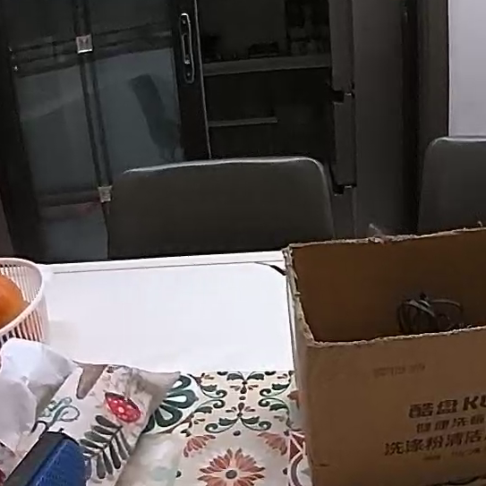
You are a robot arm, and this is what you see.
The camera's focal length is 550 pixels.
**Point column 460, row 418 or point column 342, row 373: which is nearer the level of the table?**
point column 460, row 418

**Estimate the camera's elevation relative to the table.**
335mm

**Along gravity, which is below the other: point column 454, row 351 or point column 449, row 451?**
point column 449, row 451

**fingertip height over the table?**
243mm

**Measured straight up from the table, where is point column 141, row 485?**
0mm

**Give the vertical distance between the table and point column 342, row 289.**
106mm

